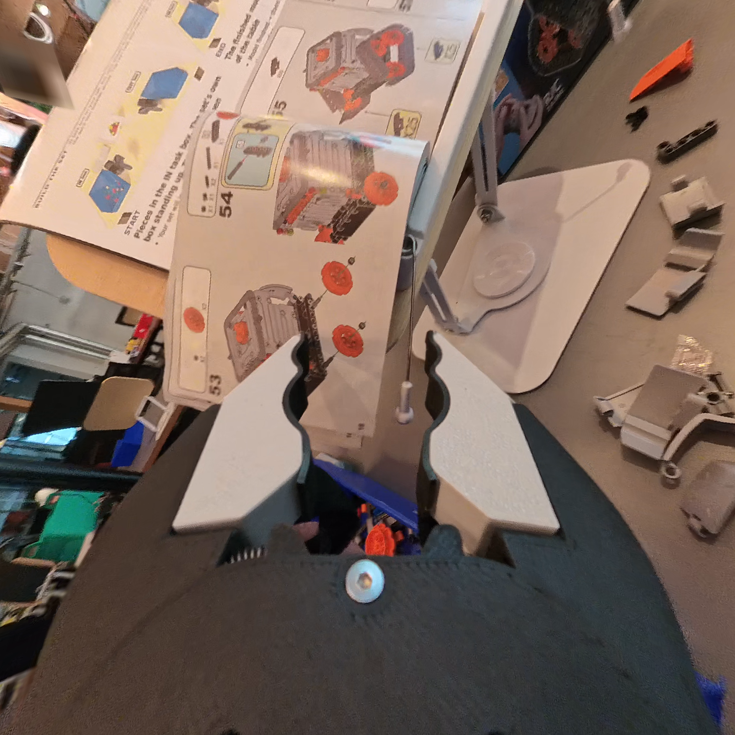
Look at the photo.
<question>Which sits closer to the camera, the spot at pixel column 532, row 497 or the spot at pixel column 650, row 315, in this frame? Answer in a sentence.</question>
<answer>The nearer one is the spot at pixel column 532, row 497.</answer>
<question>How far away from the viewer does the spot at pixel column 603, row 300 sit? Measure in centimeters. No need to be exact. Tell me briefly.</question>
<answer>Estimated at 25 cm.</answer>
<question>What's the camera depth reading for the spot at pixel column 181, row 307? Measure in centimeters. No need to be exact. Answer in a sentence.</question>
<answer>The spot at pixel column 181, row 307 sits about 17 cm away.</answer>
<question>how far apart the spot at pixel column 181, row 307 and the spot at pixel column 252, row 454
Measure in centimeters. No need to be exact. Tell me briefly.</question>
<answer>Just about 13 cm.</answer>
